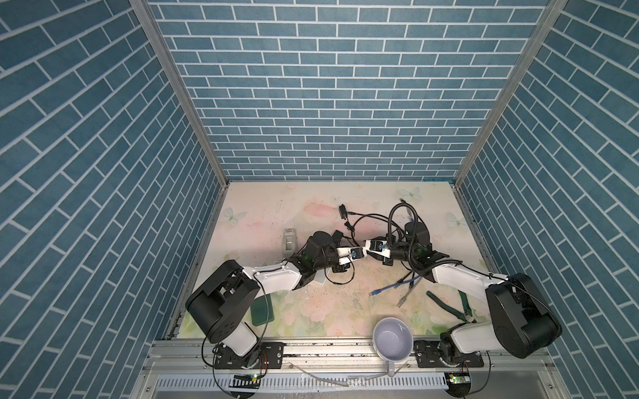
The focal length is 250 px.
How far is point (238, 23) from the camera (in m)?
0.760
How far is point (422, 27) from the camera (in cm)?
76.4
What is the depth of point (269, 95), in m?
0.937
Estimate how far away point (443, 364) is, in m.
0.735
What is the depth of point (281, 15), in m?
0.742
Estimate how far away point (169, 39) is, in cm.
79.3
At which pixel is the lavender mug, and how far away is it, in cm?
(393, 338), 78.1 cm
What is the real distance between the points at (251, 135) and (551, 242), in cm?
115.0
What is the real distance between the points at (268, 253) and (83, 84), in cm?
71.3
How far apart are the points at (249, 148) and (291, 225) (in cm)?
40.9
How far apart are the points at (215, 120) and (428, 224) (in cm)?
100.9
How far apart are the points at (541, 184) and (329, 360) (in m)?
0.865
